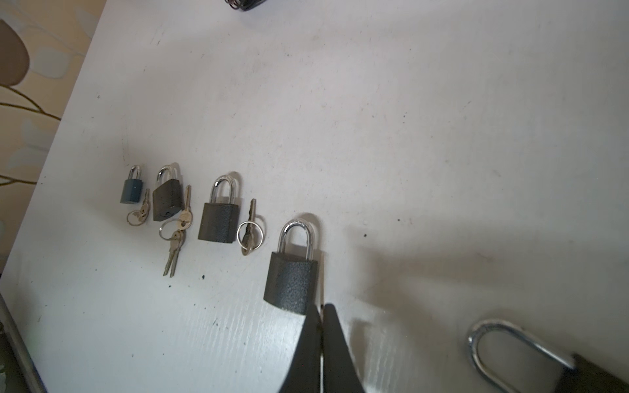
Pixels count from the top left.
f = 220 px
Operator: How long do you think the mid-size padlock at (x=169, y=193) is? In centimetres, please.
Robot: about 5.5 cm
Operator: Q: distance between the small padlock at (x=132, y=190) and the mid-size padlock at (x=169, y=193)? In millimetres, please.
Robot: about 77 mm
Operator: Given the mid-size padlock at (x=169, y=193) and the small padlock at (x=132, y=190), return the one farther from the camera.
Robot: the small padlock
